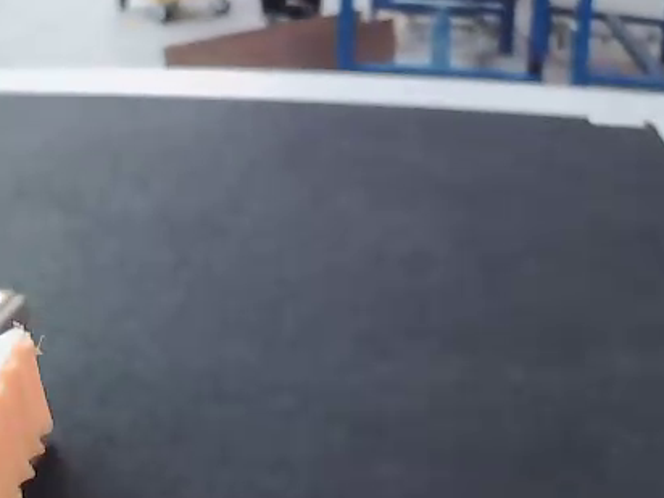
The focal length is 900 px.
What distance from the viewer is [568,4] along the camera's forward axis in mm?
4679

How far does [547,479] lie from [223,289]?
26.4cm

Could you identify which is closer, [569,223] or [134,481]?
[134,481]

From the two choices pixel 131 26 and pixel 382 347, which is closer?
pixel 382 347

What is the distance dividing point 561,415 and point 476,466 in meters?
0.068

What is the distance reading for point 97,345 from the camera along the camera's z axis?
0.523 m

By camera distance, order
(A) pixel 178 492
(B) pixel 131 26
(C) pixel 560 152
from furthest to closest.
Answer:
(B) pixel 131 26 > (C) pixel 560 152 > (A) pixel 178 492

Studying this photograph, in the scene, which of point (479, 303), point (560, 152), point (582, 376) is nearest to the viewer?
point (582, 376)

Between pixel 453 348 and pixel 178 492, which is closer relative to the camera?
pixel 178 492

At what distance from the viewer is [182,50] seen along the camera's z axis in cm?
295.8

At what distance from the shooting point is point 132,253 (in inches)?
25.08

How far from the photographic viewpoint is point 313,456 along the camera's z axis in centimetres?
43.5

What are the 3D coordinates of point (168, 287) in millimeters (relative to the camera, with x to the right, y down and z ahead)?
(-111, 26, 593)

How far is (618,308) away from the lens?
57.2 cm

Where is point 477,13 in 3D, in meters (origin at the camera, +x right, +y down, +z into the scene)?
(0.783, -1.269, 4.623)

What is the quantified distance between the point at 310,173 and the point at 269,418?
0.359 meters

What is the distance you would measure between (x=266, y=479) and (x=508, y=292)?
0.246 metres

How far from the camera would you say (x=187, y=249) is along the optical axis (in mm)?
645

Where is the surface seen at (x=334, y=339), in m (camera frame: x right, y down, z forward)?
(0.001, 0.055, 0.538)

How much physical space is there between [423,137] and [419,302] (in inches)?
13.02

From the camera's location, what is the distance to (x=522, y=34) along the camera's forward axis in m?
4.732

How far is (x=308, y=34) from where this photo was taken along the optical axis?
3.282m

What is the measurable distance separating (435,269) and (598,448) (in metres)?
0.216
